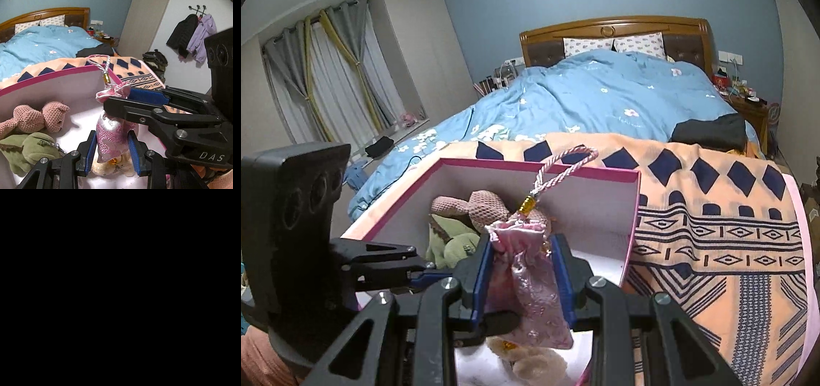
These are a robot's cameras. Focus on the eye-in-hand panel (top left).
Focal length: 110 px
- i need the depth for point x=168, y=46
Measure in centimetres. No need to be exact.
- about 134 centimetres
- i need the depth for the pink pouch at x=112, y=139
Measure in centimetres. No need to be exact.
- about 10 centimetres
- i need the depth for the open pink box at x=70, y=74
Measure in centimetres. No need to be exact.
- about 19 centimetres
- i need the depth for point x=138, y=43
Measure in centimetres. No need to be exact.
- about 181 centimetres
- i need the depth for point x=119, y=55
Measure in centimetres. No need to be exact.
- about 232 centimetres
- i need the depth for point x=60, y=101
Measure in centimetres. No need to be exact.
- about 22 centimetres
